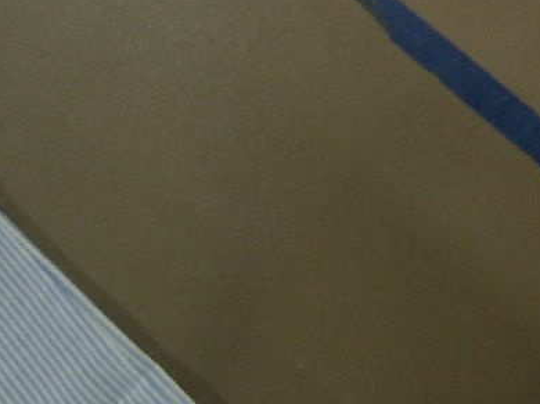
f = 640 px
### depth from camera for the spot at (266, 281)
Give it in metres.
0.174 m

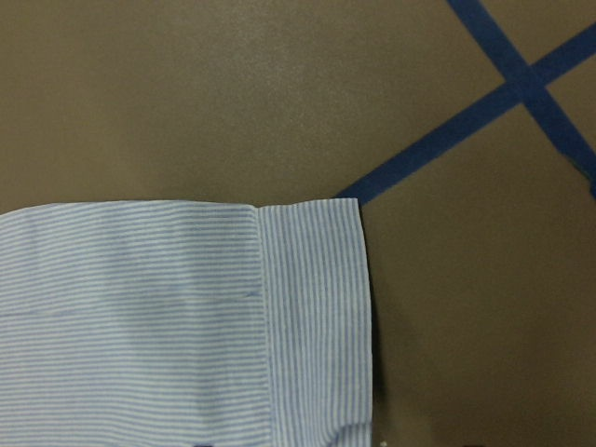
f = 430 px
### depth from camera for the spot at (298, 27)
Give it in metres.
0.189 m

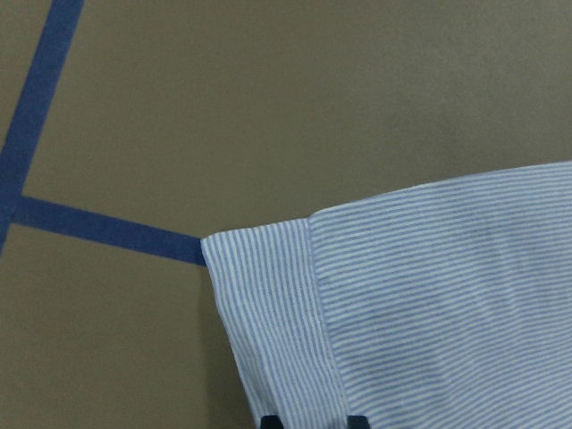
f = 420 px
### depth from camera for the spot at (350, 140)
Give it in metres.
0.185 m

